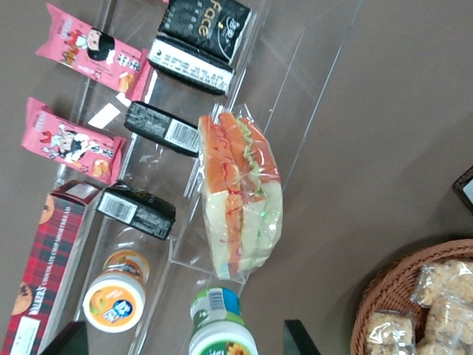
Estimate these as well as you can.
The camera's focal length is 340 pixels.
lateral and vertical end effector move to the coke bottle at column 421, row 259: No coke bottle in view
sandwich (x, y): column 240, row 203
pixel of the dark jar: Not visible
